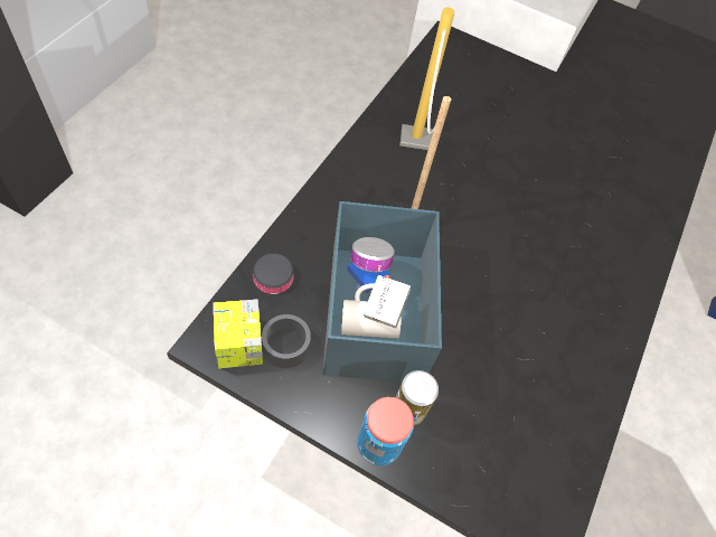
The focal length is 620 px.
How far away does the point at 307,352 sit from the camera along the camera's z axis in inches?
47.88

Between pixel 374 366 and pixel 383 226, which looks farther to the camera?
pixel 383 226

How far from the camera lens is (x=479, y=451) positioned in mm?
1168

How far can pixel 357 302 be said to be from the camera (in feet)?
3.967

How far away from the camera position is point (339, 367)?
1.180 metres

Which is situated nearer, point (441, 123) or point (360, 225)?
point (441, 123)

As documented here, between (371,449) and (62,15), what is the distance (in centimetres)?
201.2

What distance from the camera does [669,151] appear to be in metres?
1.646

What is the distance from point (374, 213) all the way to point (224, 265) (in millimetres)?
1019

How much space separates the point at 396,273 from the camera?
1.354m

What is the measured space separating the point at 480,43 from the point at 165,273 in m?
1.248

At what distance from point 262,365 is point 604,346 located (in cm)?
71.8

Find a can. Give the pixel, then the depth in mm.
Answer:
[371, 254], 1209 mm

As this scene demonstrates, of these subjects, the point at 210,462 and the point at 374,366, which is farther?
the point at 210,462

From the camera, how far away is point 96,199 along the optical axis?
2226 millimetres

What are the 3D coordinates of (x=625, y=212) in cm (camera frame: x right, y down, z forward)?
(65.6, -13.8, 151.9)

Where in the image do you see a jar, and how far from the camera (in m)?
(385, 431), 1.021 m

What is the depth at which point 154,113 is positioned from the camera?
8.107 feet

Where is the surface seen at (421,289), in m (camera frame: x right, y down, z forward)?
(0.136, 0.045, 1.337)

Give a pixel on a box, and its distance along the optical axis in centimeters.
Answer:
[237,333], 114.5 centimeters
